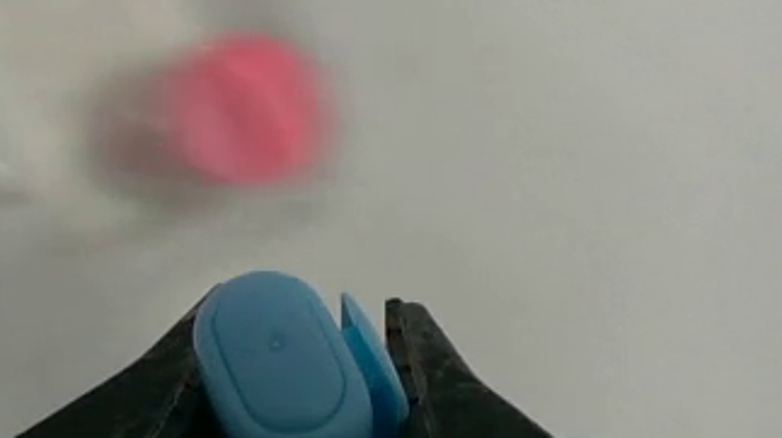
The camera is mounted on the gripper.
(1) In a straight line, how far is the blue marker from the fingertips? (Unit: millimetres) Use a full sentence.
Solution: The blue marker is located 45 mm from the end effector's fingertips.
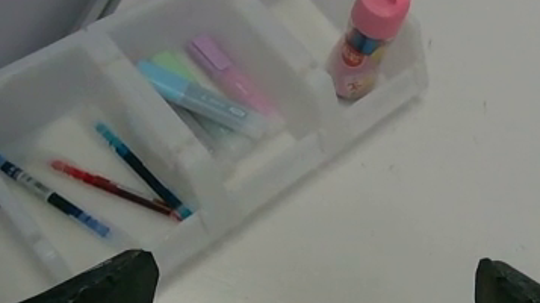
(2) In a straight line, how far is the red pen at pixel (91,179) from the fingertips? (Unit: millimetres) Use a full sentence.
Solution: The red pen at pixel (91,179) is located 376 mm from the end effector's fingertips.
